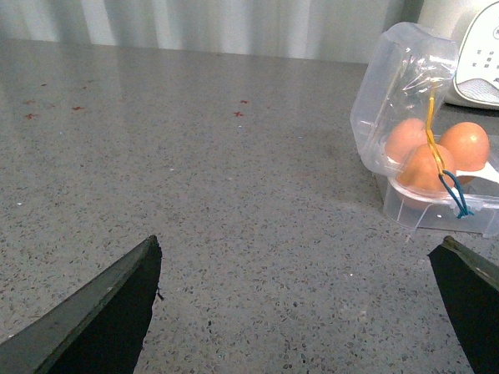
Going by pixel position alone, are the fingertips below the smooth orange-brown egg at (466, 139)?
Yes.
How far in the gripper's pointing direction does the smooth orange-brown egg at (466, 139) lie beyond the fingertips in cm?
17.5 cm.
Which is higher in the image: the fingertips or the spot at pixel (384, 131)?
The spot at pixel (384, 131).
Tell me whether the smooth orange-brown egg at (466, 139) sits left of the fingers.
No.
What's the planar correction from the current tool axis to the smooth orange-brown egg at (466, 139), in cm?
Right by 15.7 cm; down by 4.0 cm.
